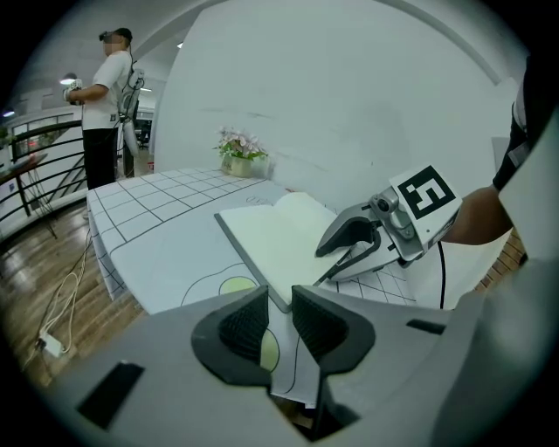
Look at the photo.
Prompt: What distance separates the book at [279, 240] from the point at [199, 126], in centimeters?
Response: 89.7

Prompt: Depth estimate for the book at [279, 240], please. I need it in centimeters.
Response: 24.0

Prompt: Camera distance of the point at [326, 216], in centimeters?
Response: 33.0

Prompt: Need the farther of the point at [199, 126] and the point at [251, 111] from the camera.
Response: point at [199, 126]

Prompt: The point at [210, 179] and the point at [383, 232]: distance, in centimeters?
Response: 47.6

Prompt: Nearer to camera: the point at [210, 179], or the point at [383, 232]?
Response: point at [383, 232]

